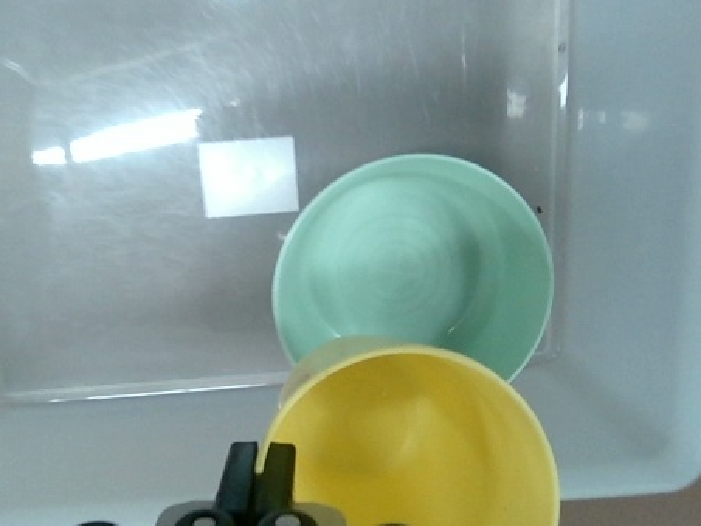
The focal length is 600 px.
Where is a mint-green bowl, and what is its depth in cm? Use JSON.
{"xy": [419, 249], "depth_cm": 29.8}
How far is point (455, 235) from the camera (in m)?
0.294
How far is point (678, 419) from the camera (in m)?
0.229
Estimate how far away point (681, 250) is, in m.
0.224
